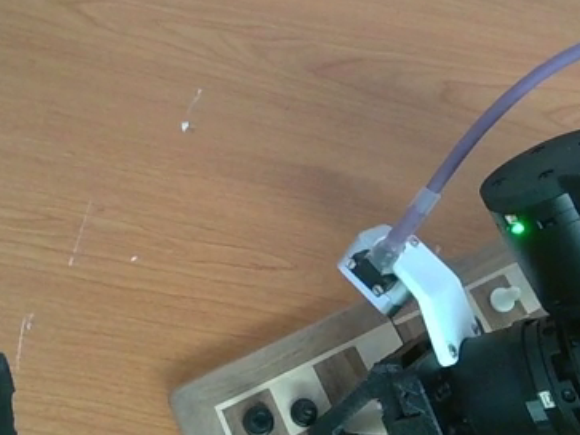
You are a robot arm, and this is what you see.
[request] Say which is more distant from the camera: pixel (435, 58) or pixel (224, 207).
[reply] pixel (435, 58)
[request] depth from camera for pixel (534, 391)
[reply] 26.9 centimetres
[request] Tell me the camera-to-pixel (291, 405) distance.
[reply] 37.3 centimetres
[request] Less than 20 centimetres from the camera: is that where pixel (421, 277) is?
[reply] no
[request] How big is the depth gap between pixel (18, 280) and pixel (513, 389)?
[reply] 12.8 centimetres
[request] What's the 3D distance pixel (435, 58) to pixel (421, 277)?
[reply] 27.7 centimetres
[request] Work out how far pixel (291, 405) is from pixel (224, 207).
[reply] 14.3 centimetres
